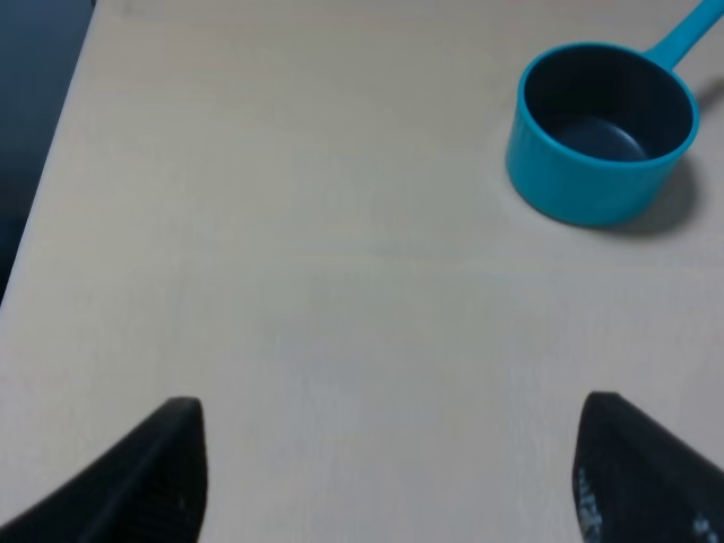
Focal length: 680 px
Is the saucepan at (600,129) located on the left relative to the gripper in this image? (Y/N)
N
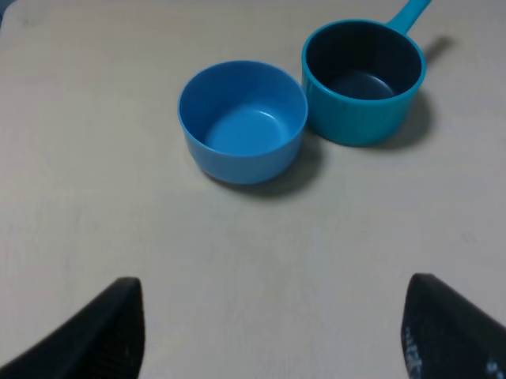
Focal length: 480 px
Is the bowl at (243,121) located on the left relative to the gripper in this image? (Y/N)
Y
